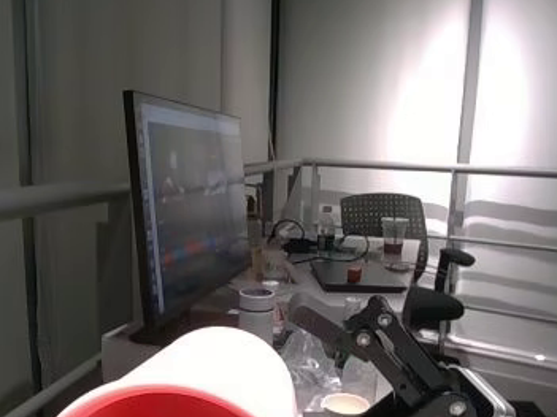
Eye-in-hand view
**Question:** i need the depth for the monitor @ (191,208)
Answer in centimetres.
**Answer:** 113.9 centimetres.

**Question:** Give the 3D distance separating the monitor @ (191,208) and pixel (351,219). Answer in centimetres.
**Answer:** 182.0 centimetres.

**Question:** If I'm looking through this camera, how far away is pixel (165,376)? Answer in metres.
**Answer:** 0.140 metres.

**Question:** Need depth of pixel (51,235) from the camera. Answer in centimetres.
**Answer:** 128.4 centimetres.

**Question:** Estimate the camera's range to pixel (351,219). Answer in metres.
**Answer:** 2.889 metres.

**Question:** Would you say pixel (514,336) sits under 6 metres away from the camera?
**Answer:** Yep.

